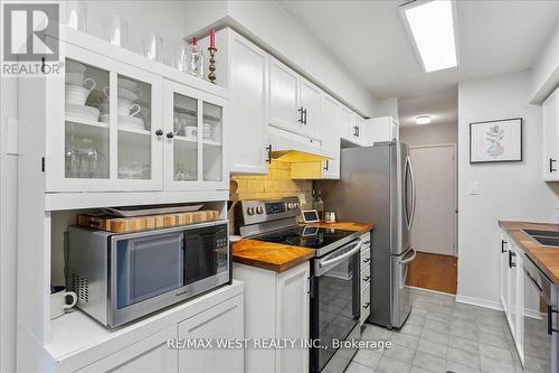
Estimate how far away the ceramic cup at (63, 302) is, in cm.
106.2
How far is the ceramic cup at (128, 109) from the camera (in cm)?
112.2
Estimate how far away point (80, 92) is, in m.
0.973
